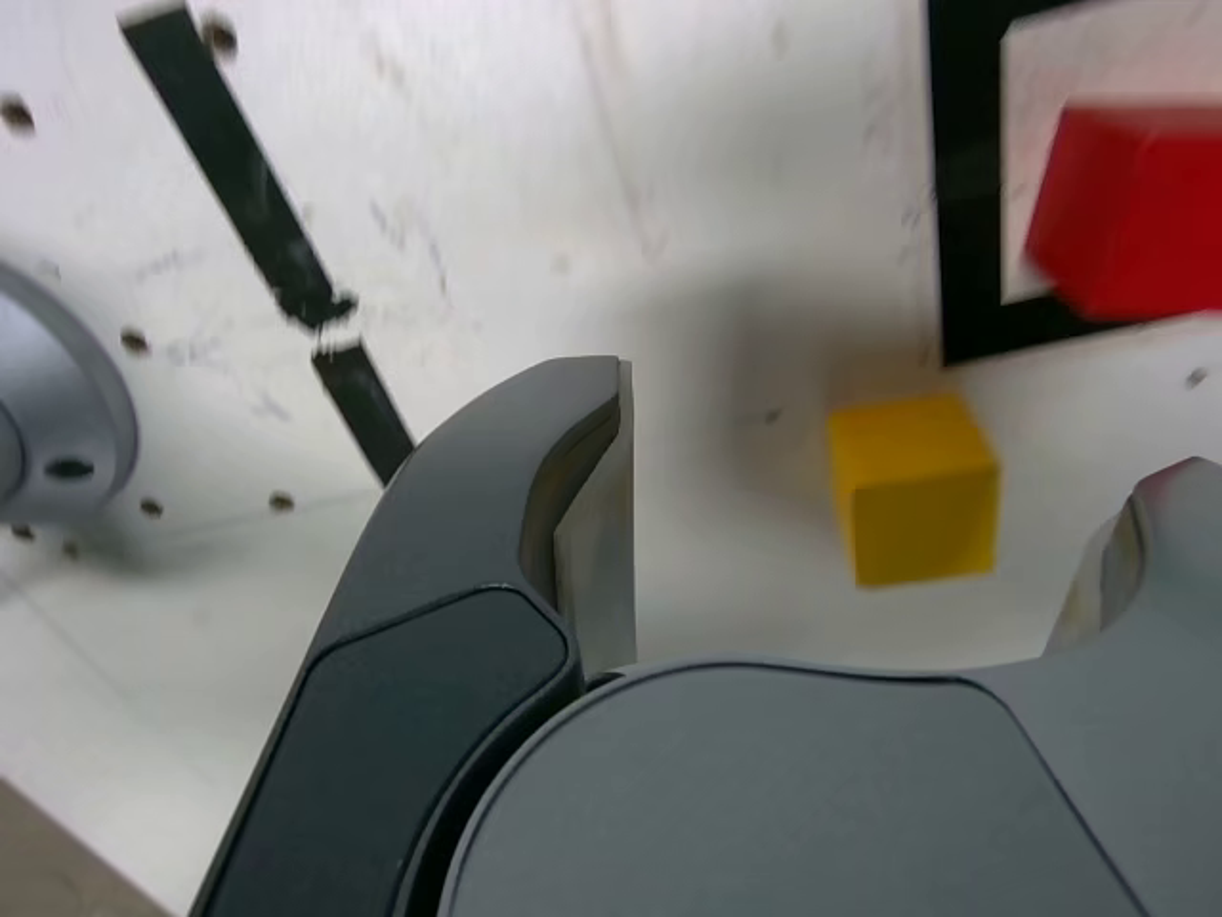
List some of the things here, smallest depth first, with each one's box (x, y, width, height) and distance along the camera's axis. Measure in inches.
1. red cube: [1027, 105, 195, 216], 6.3 in
2. yellow cube: [829, 395, 172, 191], 7.9 in
3. round silver metal object: [0, 264, 137, 259], 9.3 in

